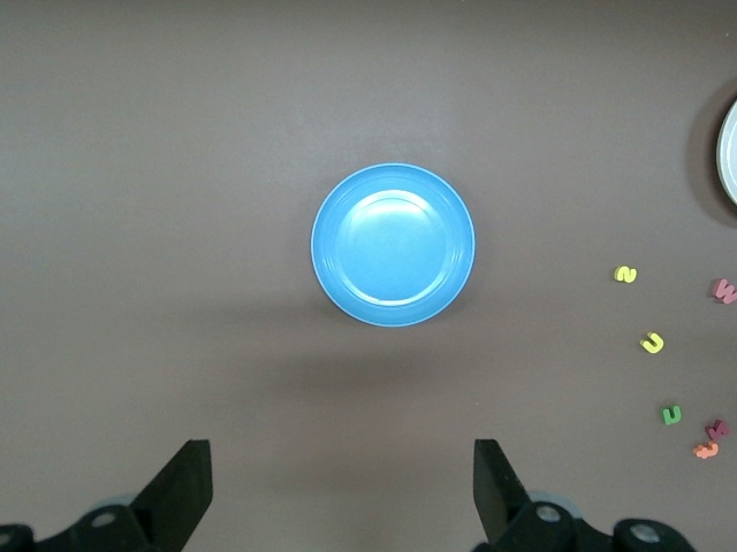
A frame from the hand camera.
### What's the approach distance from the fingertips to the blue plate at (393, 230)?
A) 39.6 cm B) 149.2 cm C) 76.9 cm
A)

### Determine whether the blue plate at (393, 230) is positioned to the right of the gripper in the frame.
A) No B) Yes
B)

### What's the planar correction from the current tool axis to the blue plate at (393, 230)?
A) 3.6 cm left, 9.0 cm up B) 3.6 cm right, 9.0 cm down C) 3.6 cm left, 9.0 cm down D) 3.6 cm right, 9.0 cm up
D)

